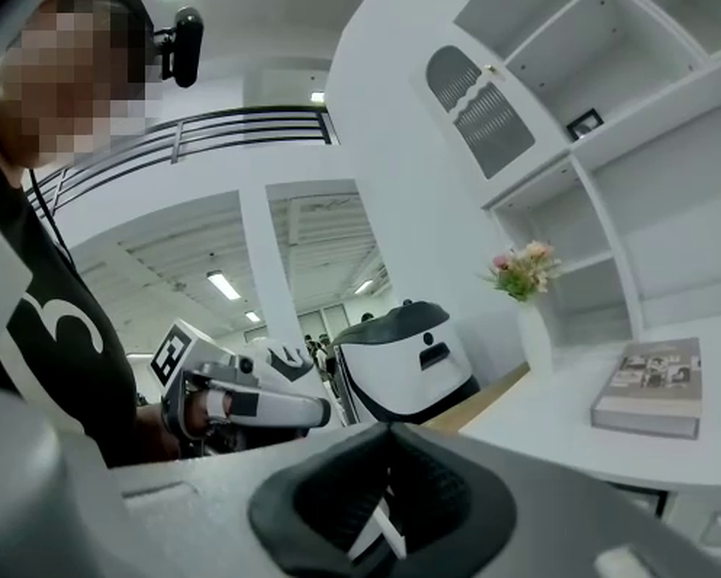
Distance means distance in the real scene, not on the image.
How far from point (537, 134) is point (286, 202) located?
233.0 cm

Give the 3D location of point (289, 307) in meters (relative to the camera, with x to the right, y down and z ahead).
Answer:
(-0.503, 0.122, 1.530)

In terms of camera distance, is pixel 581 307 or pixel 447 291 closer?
pixel 581 307

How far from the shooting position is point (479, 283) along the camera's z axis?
100.2 centimetres

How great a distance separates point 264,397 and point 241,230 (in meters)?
2.83

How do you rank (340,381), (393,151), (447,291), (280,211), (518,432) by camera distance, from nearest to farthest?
(518,432), (340,381), (447,291), (393,151), (280,211)

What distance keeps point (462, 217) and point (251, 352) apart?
3.651 ft

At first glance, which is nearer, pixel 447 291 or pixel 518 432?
pixel 518 432

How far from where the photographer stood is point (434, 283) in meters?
1.32

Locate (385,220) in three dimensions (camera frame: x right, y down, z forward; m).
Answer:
(0.189, -0.555, 1.728)

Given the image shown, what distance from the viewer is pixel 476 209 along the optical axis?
946mm

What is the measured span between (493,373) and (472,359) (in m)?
0.16

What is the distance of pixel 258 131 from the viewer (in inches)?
84.02

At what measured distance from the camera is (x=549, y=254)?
41.1cm

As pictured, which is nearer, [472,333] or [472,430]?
[472,430]

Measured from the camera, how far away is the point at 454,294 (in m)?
1.18

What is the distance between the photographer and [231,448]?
17.6cm

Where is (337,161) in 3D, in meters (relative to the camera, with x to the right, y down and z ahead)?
(-0.250, -1.259, 2.065)

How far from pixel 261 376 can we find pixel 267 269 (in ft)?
3.58

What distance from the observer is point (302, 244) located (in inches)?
134.91

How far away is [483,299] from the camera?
993 mm

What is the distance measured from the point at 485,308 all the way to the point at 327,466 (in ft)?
3.70

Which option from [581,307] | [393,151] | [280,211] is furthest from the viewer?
[280,211]
